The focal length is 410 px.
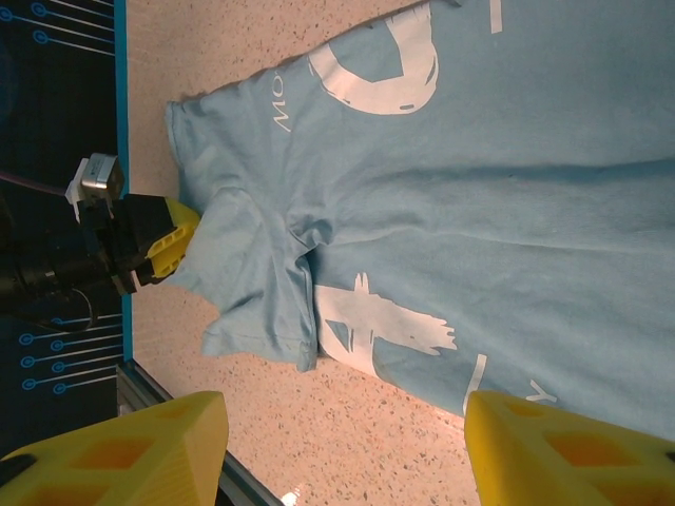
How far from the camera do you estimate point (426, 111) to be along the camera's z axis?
0.22 m

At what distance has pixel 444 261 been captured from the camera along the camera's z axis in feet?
0.72

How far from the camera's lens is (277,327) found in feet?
1.07

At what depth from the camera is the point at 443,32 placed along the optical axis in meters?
0.20

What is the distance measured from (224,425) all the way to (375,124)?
0.656ft

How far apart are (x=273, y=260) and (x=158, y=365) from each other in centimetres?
33.6

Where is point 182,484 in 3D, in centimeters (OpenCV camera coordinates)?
(-2.7, 3.9, 7.0)

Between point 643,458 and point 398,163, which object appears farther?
point 398,163

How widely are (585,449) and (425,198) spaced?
0.555 feet

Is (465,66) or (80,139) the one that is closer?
(465,66)

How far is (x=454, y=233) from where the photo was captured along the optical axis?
8.50 inches

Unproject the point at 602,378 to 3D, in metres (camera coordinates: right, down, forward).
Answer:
(0.109, 0.050, 0.169)

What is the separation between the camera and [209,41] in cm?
40.1

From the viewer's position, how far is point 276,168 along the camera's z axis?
324 mm

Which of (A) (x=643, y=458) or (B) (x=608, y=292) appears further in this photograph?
(B) (x=608, y=292)

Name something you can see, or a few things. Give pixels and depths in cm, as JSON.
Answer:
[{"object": "t-shirt", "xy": [443, 200], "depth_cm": 21.8}]

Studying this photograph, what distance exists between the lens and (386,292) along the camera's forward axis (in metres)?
0.25

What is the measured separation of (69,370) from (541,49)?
0.77m
